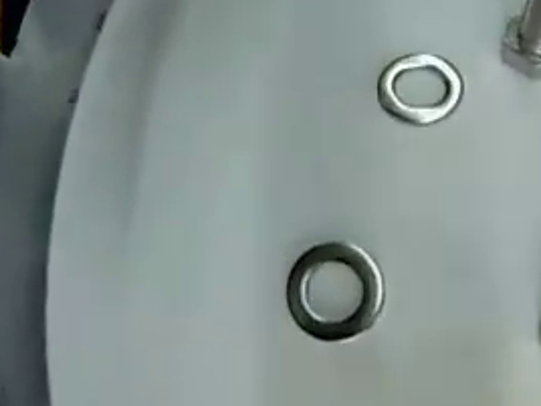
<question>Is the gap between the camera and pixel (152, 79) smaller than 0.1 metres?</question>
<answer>No.</answer>
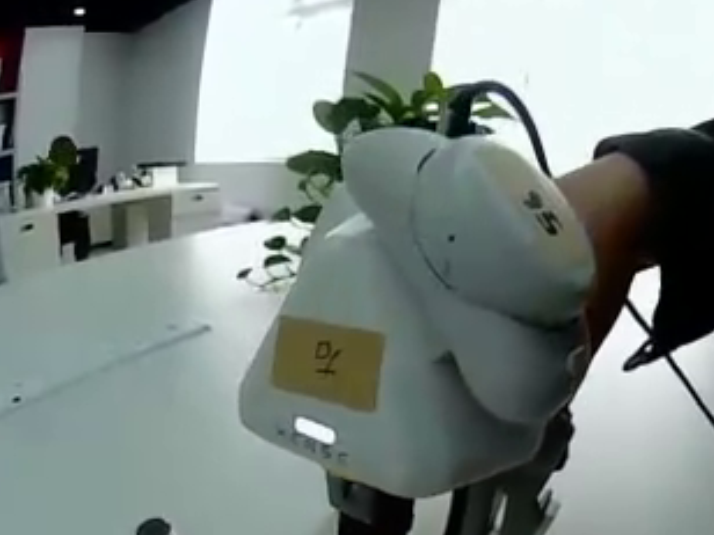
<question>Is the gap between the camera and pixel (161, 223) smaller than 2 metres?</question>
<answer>No.</answer>
